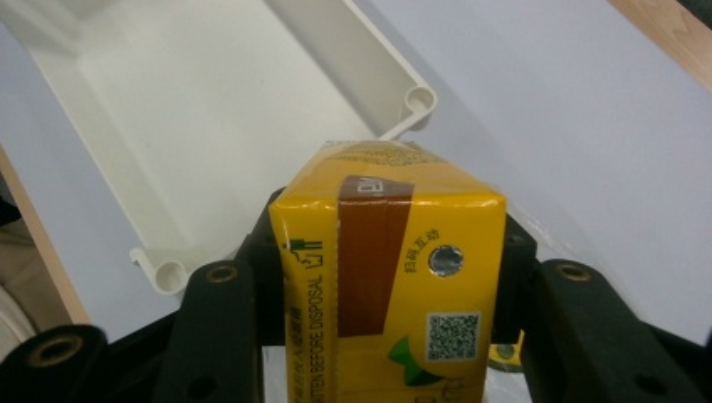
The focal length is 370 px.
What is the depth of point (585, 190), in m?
0.278
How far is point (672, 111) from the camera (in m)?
0.289
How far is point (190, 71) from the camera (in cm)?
31.6
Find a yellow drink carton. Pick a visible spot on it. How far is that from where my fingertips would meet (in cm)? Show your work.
Where the fingertips would meet: at (384, 222), depth ≈ 11.2 cm
Yellow drink carton: at (390, 286), depth ≈ 7.1 cm
Forward = object depth - fingertip depth = 7.1 - 11.2 = -4.1 cm
Right of the fingertips ≈ -0.2 cm
Down from the fingertips ≈ 1.0 cm
Straight-line distance = sqrt(forward^2 + right^2 + down^2) = sqrt((-4.1)^2 + (-0.2)^2 + 1.0^2) = 4.2 cm
